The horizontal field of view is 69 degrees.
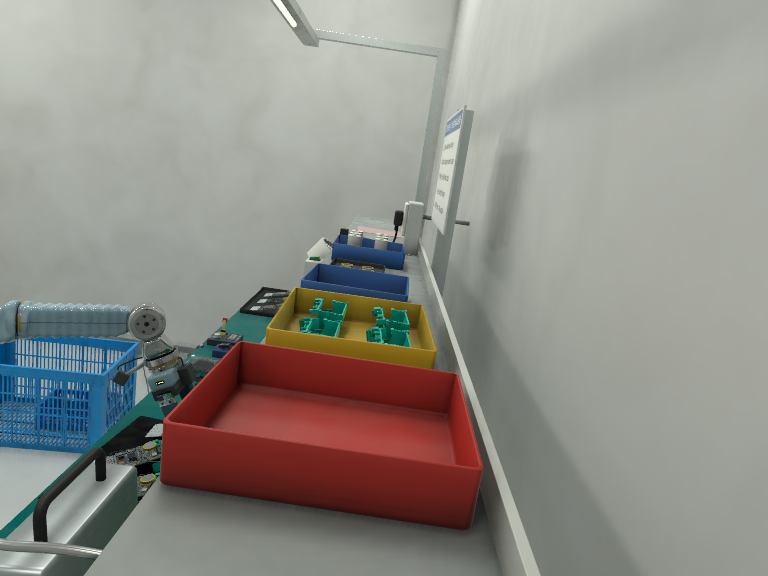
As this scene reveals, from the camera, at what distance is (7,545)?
303mm

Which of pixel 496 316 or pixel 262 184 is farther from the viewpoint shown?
pixel 262 184

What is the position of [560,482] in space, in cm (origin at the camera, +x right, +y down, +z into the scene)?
(18.5, 20.4, 58.8)

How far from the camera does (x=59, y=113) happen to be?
318.1cm

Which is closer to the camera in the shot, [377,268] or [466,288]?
[377,268]

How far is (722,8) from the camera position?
40.9 centimetres

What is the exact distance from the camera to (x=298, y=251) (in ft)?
10.91

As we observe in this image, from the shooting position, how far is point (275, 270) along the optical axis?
10.997ft

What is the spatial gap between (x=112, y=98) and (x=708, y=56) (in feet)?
11.11

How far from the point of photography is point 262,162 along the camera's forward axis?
3.22m

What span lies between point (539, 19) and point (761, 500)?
93.1 cm

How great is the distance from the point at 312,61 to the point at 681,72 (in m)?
2.92

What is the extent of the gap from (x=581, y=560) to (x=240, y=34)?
319.4 centimetres

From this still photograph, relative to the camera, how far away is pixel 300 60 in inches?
121.94

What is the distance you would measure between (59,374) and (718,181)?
247.2cm

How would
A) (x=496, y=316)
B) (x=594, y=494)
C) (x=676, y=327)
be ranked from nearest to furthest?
(x=676, y=327)
(x=594, y=494)
(x=496, y=316)

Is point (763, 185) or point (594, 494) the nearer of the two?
point (763, 185)

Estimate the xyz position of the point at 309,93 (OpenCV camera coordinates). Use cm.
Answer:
(-41.7, -108.8, 313.3)

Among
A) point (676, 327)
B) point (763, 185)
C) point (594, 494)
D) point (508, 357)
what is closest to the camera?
point (763, 185)

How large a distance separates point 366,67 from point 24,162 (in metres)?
2.05

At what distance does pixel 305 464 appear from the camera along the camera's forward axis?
0.35 meters

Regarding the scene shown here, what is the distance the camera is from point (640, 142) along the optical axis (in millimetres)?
514

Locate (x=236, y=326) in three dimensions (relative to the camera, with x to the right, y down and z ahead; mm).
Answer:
(-502, 131, 1907)
